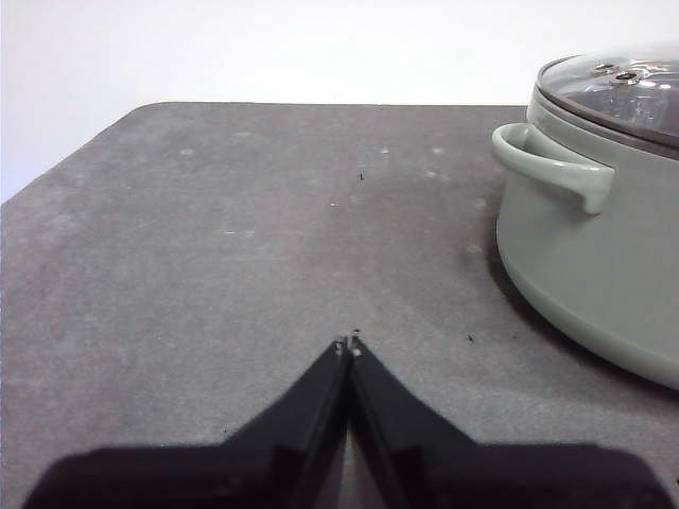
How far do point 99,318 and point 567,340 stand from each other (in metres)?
0.301

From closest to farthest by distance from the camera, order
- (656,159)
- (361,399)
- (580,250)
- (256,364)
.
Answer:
(361,399)
(656,159)
(580,250)
(256,364)

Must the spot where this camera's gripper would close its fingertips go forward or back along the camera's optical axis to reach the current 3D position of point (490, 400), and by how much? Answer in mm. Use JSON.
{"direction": "forward", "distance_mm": 131}

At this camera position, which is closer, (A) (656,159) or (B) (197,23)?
(A) (656,159)

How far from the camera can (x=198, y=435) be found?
245mm

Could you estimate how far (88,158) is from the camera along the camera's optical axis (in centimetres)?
55.7

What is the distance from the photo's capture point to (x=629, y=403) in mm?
261

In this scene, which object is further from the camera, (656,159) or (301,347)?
(301,347)

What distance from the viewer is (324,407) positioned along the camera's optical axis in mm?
91

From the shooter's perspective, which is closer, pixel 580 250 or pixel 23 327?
pixel 580 250

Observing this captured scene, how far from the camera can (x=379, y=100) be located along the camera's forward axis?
75.7cm

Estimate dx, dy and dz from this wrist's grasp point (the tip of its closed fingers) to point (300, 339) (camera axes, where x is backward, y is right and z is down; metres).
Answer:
(-0.171, -0.029, 0.027)

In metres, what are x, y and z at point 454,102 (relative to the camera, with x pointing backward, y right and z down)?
(-0.763, 0.169, -0.242)

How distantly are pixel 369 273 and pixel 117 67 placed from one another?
22.92 inches

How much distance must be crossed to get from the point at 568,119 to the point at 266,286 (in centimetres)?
22.1

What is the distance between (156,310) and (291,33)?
522mm

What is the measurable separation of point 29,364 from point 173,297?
9.1 cm

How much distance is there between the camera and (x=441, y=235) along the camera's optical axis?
16.20 inches

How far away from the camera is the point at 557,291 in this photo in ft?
0.912

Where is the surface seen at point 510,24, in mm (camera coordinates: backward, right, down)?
(-704, 237, -335)

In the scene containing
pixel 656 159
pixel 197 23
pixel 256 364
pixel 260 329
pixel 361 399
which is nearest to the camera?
pixel 361 399

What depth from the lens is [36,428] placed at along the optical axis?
248 mm

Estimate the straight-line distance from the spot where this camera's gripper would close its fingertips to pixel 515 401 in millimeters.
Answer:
167

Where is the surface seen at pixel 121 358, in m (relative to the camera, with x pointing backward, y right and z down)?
(-0.289, -0.135, 0.062)

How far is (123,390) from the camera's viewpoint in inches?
10.58

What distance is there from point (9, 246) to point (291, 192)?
0.797 ft

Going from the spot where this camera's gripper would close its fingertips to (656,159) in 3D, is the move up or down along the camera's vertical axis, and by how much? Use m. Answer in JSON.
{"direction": "up", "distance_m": 0.069}
